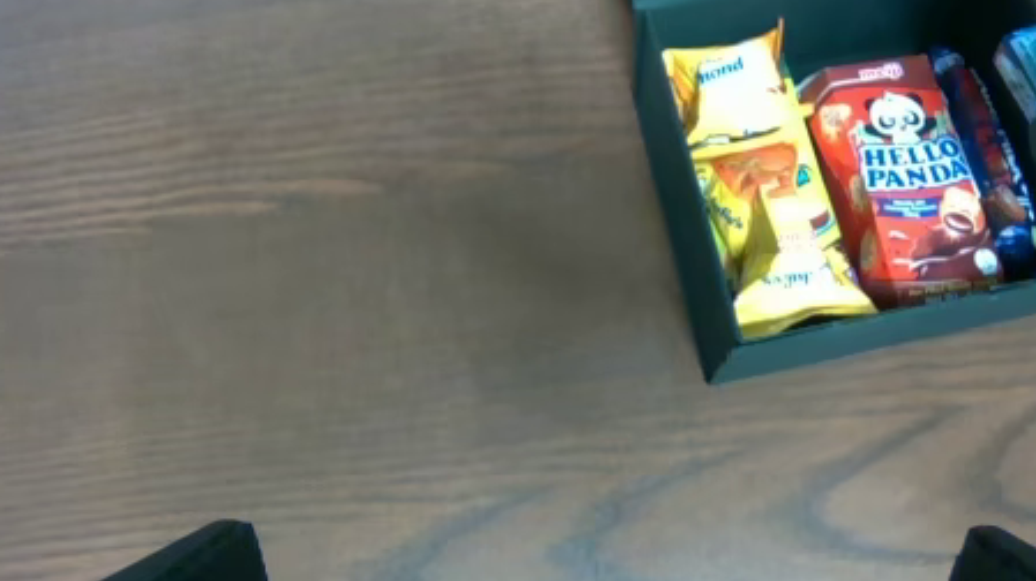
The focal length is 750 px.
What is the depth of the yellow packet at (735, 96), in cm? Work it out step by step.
Real size ≈ 4.7 cm
Endpoints: (724, 47), (746, 137)
Size in pixels = √((746 − 724)² + (137 − 47)²) = 93 px
Distance from the camera = focal length × real size / size in pixels = 750 × 4.7 / 93 = 37.9 cm
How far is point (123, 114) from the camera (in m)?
0.450
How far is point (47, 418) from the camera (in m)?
0.395
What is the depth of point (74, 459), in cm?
38.8
